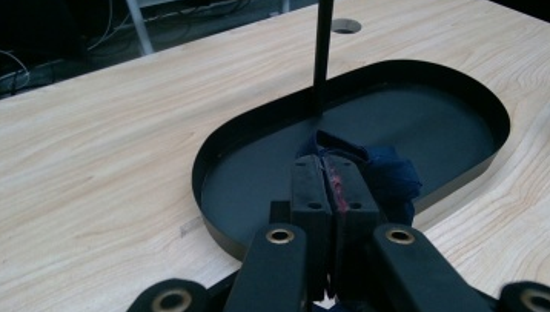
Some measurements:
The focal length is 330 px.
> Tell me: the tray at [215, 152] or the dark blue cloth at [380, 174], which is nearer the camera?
the dark blue cloth
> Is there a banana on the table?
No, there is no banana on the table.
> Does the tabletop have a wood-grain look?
Yes, the tabletop has a light wood-grain look.
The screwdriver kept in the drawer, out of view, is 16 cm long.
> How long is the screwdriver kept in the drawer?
16 cm
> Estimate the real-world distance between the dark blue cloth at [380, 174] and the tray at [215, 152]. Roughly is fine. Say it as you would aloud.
one hundred ninety millimetres
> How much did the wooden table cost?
Can't tell from the photo.
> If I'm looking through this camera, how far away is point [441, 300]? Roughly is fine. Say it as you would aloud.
fifty-two millimetres
